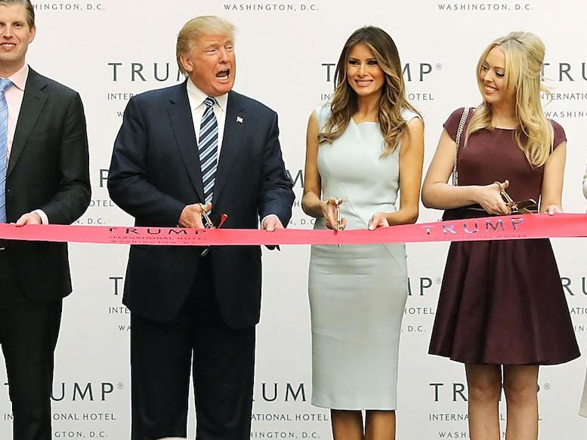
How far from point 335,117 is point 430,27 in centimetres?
186

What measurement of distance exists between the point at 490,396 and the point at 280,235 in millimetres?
959

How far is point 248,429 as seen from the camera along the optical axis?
5481 millimetres

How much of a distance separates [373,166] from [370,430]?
0.92 metres

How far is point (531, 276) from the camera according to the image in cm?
533

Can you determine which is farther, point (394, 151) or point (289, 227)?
point (289, 227)

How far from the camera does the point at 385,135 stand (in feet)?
17.5

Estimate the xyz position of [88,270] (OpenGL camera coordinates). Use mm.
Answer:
(-958, -236, -7117)

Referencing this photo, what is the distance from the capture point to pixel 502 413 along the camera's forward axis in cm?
725

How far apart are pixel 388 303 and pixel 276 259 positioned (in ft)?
5.88

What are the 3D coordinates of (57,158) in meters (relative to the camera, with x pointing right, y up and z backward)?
(-0.82, 0.22, -5.32)

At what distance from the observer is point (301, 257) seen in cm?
718

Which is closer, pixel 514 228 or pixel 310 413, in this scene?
pixel 514 228

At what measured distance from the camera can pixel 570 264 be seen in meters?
7.10

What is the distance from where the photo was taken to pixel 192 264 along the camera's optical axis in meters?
5.33

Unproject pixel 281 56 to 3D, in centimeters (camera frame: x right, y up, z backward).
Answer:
(-6, 76, -715)

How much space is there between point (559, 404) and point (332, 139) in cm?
233

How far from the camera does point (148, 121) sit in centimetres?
550

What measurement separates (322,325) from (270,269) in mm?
1730

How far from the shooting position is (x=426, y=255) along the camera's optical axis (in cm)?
722

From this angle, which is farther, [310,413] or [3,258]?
[310,413]
